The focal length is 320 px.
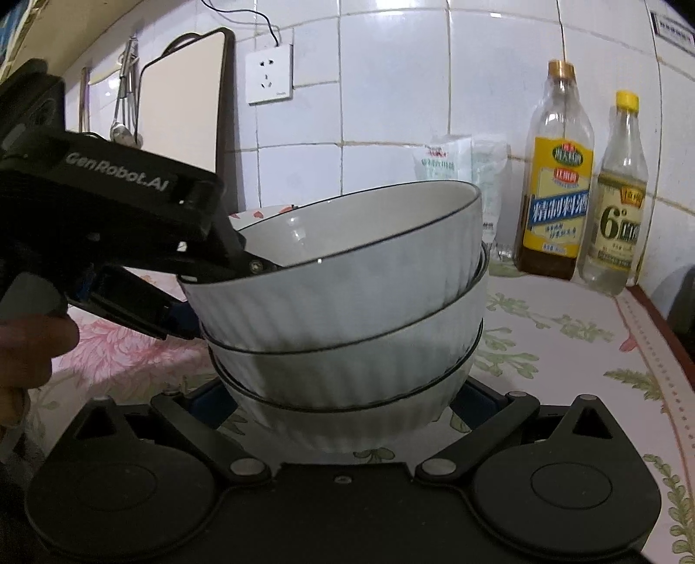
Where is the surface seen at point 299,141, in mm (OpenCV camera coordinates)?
(-66, -243, 449)

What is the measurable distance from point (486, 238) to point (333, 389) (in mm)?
336

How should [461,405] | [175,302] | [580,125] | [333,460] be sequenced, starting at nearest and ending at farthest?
[461,405] < [333,460] < [175,302] < [580,125]

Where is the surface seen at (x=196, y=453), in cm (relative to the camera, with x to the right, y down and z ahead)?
(-3.3, 3.4, 6.1)

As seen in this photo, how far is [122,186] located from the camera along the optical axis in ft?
0.205

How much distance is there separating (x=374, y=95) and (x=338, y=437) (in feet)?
1.406

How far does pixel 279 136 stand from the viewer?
18.04 inches

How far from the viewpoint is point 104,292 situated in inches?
5.20

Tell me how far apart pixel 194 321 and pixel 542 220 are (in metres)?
0.348

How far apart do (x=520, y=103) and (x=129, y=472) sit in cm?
45.9

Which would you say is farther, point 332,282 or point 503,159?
point 503,159

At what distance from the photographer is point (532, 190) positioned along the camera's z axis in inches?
11.79

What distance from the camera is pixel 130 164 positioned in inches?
2.52

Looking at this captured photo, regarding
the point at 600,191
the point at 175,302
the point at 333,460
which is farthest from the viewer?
the point at 600,191

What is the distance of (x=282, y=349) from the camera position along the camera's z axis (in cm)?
7.7

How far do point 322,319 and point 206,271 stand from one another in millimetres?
45

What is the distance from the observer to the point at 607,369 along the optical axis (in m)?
0.181

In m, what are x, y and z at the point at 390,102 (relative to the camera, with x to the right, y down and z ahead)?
(0.063, -0.265, 0.371)

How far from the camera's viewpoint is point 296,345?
2.97 inches

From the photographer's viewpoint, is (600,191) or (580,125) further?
(600,191)

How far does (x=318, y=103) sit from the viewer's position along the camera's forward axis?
409 mm

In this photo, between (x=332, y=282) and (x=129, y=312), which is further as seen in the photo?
(x=129, y=312)

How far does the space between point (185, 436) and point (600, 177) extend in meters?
0.432
